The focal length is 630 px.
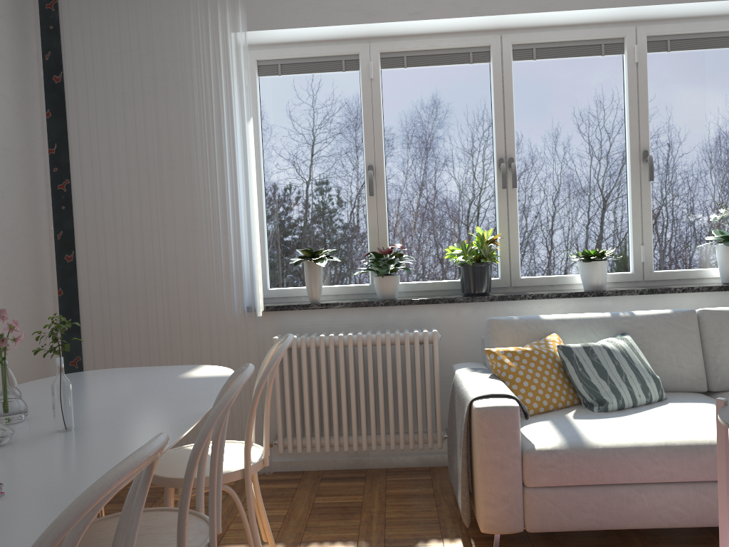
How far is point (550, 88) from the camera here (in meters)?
3.66

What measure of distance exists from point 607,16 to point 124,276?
303 centimetres

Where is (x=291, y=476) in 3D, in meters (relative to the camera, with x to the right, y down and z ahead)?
(-0.40, 1.05, 3.46)

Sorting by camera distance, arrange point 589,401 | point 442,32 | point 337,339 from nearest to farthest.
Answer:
point 589,401, point 337,339, point 442,32

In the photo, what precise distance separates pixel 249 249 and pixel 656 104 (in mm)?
2465

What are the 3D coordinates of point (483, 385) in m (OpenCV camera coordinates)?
(0.50, 0.42, 2.63)

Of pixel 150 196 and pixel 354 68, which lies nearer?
pixel 150 196

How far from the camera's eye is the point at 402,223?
373 centimetres

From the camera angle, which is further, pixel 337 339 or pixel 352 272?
pixel 352 272

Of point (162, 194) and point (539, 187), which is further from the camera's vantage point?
point (539, 187)

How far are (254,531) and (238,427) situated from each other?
1508 millimetres

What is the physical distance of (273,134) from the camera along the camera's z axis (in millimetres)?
3740

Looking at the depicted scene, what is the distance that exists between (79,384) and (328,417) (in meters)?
1.44

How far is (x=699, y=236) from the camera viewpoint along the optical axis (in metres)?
3.66

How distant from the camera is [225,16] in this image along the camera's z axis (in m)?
3.40

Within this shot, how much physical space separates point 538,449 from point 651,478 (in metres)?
0.42

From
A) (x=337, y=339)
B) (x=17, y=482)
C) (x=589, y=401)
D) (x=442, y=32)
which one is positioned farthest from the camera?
(x=442, y=32)

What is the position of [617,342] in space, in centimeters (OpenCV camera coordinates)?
(117, 27, 292)

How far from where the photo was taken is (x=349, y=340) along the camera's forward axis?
10.8 feet

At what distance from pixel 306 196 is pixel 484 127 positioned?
112cm

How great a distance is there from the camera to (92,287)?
3481mm

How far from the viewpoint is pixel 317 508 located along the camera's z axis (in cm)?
299

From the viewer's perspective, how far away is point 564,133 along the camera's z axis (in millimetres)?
3666
